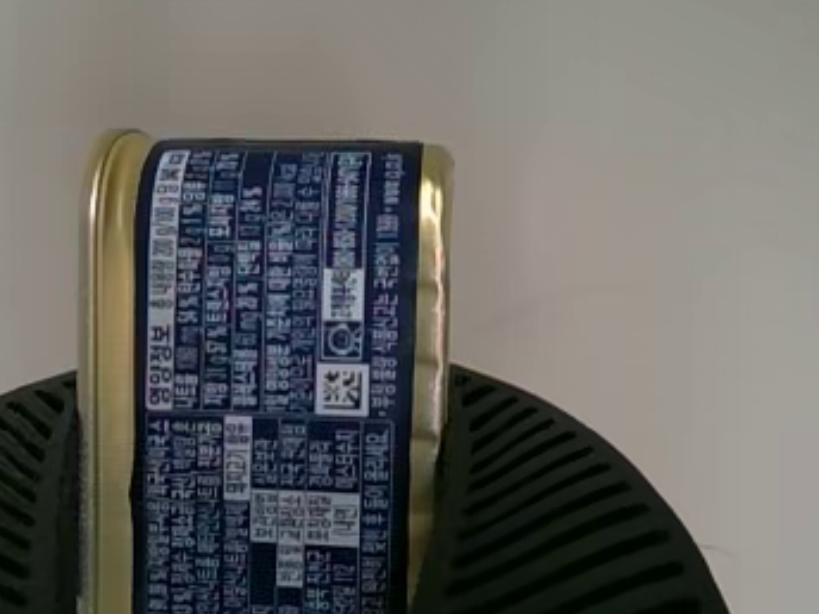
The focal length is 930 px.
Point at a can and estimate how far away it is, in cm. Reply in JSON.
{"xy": [265, 279], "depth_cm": 11.7}
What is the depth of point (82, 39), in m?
0.264
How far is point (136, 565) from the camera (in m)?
0.118
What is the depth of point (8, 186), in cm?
27.1
